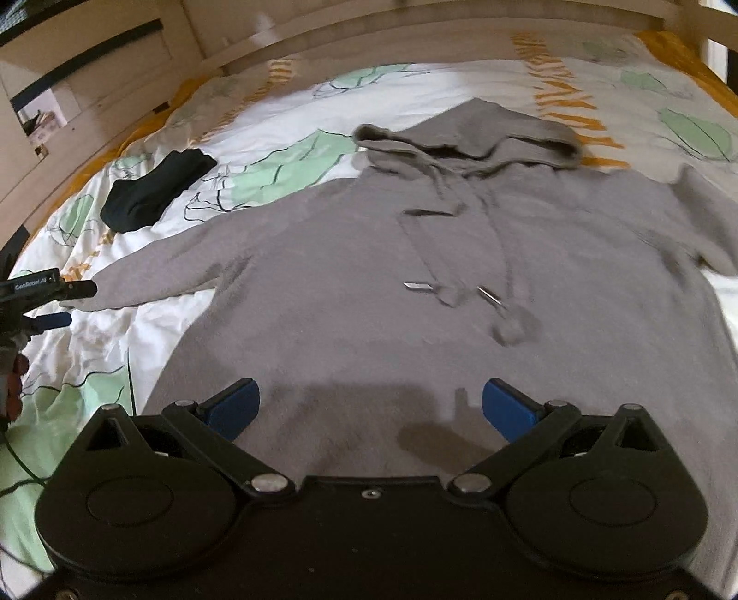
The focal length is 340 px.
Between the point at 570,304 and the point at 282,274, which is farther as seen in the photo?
the point at 282,274

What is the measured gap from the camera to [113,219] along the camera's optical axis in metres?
0.523

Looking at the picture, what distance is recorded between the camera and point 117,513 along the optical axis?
38mm

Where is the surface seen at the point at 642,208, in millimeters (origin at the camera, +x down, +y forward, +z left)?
(-77, 209, -219)

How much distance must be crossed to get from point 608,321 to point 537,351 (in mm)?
53

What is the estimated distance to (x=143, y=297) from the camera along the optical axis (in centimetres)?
33.6

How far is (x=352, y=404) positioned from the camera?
0.184 meters

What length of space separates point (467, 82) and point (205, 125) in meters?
0.710

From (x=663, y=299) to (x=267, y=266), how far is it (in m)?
0.308

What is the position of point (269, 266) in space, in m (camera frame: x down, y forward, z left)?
(-0.032, 0.285, 0.090)

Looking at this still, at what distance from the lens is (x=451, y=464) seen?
5.90 inches

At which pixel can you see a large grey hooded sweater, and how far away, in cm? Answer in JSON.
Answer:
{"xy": [438, 295], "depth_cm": 21.5}

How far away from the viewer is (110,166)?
674 mm

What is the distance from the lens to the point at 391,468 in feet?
0.512

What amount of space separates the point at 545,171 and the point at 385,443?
27.3cm

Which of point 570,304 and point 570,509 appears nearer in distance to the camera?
point 570,509

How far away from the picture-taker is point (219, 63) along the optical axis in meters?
1.024

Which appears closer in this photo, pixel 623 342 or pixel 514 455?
pixel 514 455
